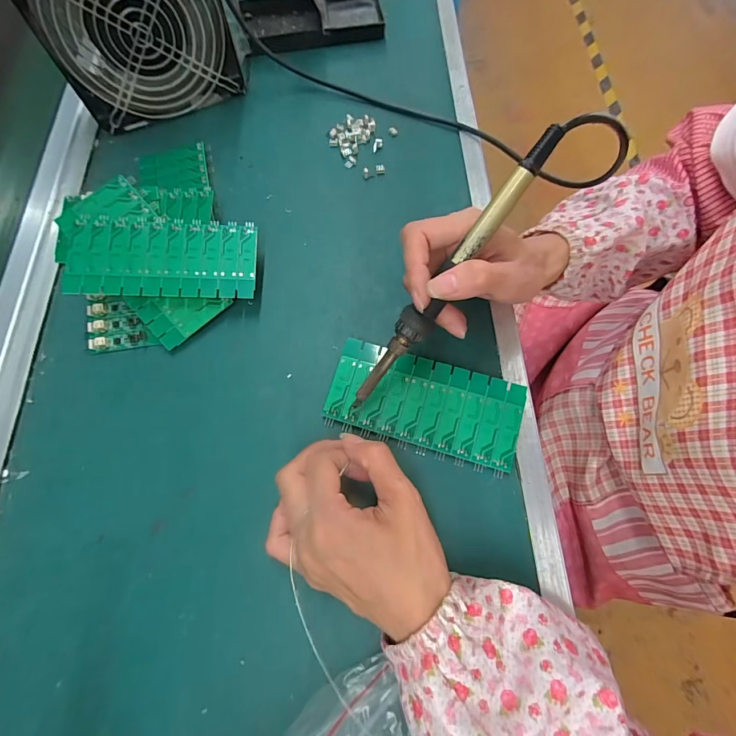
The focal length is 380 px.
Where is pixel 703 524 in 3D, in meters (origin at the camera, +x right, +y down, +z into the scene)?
(0.215, 0.100, 0.241)

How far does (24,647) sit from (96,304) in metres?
0.236

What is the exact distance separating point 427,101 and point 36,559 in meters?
0.514

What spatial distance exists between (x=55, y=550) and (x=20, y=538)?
0.087 feet

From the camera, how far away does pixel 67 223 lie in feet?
0.970

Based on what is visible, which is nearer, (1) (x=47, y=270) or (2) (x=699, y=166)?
(2) (x=699, y=166)

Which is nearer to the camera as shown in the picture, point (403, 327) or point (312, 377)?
point (403, 327)

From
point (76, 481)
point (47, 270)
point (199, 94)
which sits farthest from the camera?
point (199, 94)

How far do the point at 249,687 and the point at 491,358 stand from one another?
0.892 feet

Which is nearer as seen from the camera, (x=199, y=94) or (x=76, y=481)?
(x=76, y=481)

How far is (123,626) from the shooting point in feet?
0.783

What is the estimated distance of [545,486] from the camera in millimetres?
263

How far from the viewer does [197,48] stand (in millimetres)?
351

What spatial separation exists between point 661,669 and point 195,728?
1135 millimetres

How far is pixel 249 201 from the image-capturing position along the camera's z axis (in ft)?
1.155

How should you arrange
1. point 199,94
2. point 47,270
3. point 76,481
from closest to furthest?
point 76,481, point 47,270, point 199,94

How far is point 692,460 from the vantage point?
0.762 ft

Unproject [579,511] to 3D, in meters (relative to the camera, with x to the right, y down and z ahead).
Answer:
(0.209, 0.142, 0.373)

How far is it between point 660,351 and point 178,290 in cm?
36.4

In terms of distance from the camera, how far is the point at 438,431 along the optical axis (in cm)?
27.0

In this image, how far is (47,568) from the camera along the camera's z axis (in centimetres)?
25.1

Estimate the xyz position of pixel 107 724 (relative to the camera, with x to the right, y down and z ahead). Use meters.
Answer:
(-0.152, 0.208, 0.221)

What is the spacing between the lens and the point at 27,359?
11.84 inches
